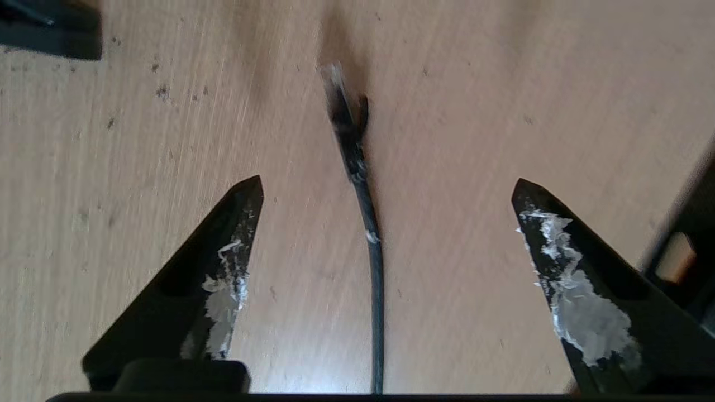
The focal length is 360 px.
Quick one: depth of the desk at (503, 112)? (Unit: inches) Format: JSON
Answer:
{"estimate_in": 6.4}
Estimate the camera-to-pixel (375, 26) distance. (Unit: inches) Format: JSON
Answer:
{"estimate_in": 5.6}
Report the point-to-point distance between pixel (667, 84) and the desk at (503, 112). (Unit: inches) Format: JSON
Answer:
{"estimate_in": 3.1}
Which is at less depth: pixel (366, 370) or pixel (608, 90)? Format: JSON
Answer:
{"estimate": "pixel (608, 90)"}
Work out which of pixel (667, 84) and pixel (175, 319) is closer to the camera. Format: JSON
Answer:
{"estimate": "pixel (175, 319)"}
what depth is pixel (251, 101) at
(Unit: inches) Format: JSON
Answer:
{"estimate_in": 5.8}
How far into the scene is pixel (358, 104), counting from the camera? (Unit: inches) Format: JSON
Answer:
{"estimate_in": 5.9}
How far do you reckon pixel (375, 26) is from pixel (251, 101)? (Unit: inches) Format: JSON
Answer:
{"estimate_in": 2.3}
